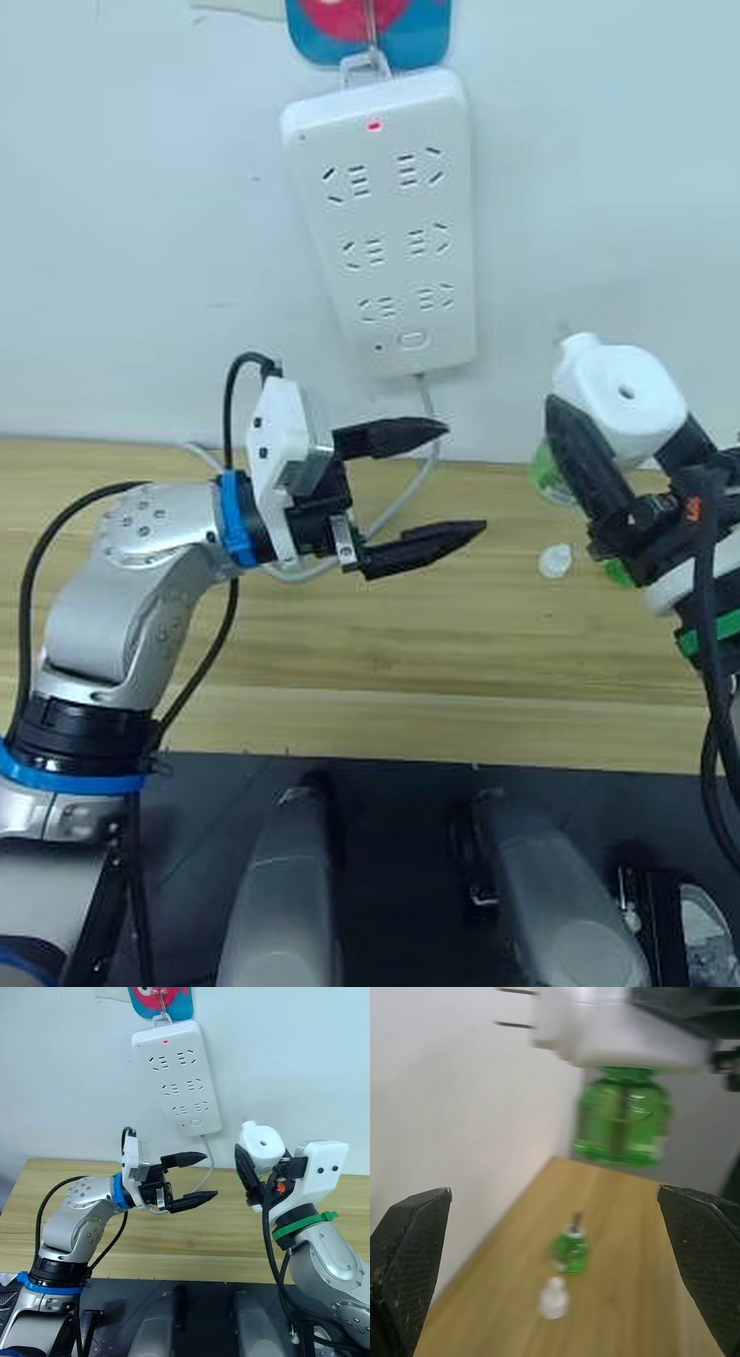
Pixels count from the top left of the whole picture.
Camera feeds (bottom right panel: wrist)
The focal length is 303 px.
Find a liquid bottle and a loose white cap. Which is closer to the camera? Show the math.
Liquid bottle: pixel (569, 1248), depth ≈ 33.5 cm
Loose white cap: pixel (553, 1299), depth ≈ 29.5 cm
Compare the depths: 29.5 < 33.5
Answer: loose white cap
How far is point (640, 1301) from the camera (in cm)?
31.3
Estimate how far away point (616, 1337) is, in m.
0.283
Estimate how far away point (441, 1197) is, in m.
0.092
